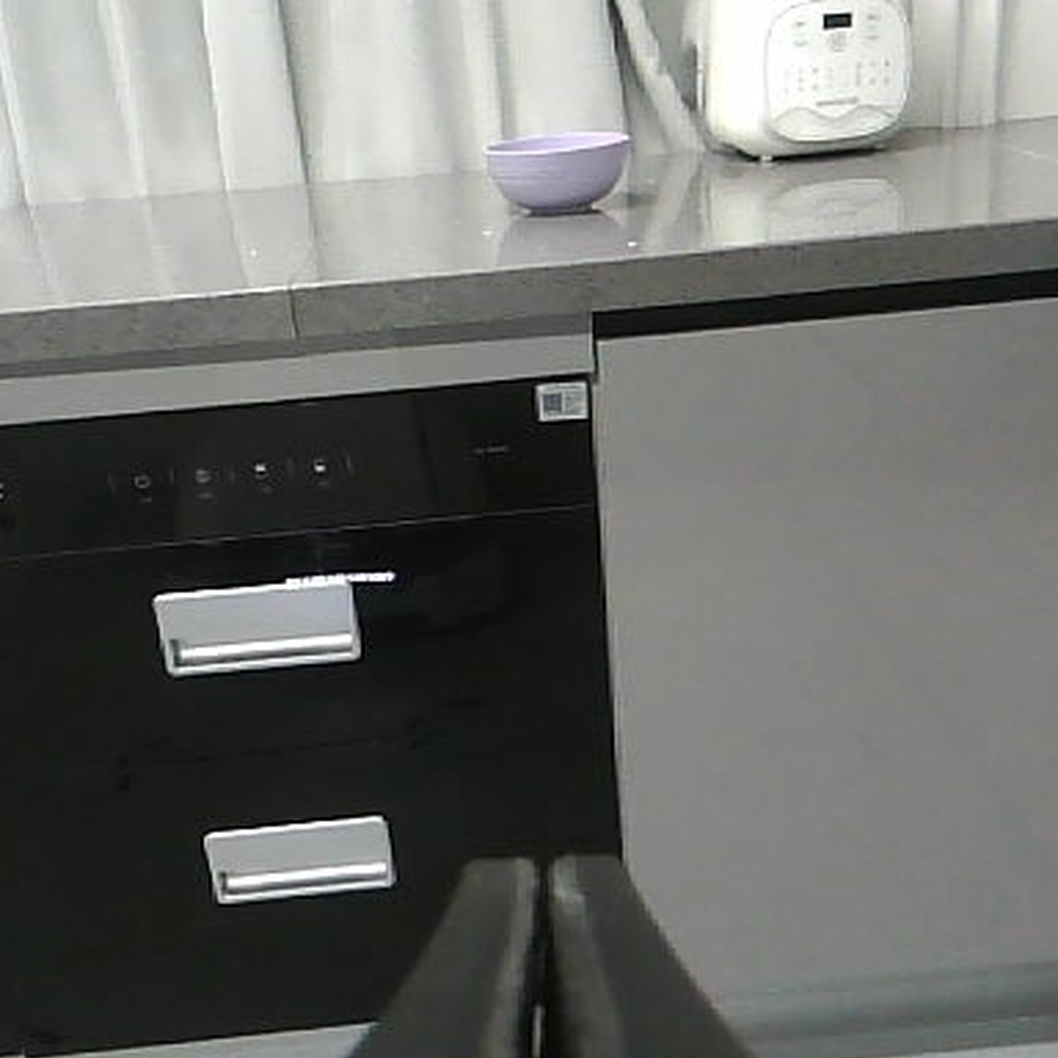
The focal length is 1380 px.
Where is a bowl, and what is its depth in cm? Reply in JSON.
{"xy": [557, 172], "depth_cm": 121.0}
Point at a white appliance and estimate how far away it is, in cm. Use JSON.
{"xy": [808, 75], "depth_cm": 139.5}
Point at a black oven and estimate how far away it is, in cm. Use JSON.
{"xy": [227, 673], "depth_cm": 119.0}
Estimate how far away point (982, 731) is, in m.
1.25
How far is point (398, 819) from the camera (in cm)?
126.4
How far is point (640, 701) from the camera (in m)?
1.22
